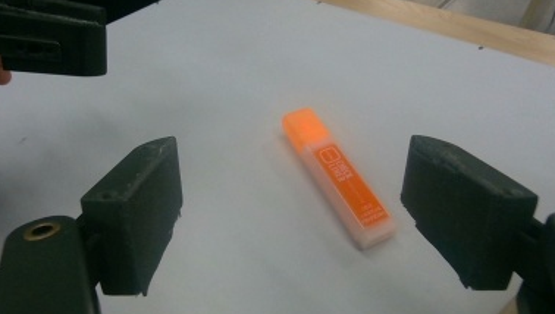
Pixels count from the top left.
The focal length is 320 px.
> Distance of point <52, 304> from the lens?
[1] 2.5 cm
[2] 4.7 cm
[2]
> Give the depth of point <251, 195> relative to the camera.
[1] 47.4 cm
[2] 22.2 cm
[2]
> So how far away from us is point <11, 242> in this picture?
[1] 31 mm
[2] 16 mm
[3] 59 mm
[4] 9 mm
[3]
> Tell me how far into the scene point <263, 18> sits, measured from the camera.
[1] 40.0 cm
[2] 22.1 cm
[1]
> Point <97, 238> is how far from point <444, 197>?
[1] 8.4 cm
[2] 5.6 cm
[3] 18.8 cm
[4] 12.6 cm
[1]
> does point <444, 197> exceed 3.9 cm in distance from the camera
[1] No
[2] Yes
[2]
